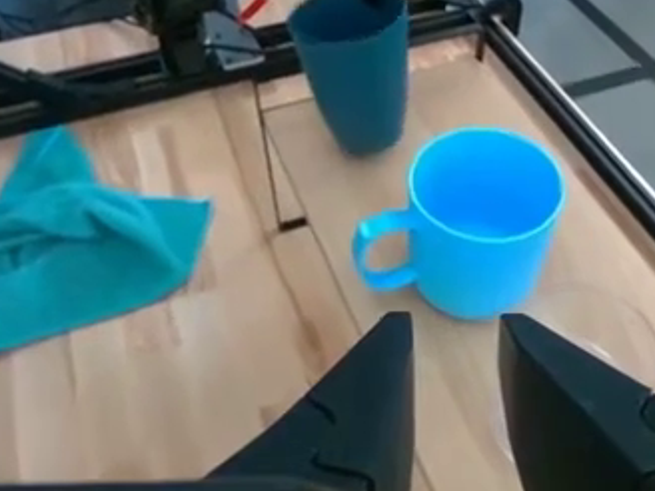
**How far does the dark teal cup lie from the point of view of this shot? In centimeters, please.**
42.0

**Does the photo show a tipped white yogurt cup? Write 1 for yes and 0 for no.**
0

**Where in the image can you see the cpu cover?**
Cpu cover not visible.

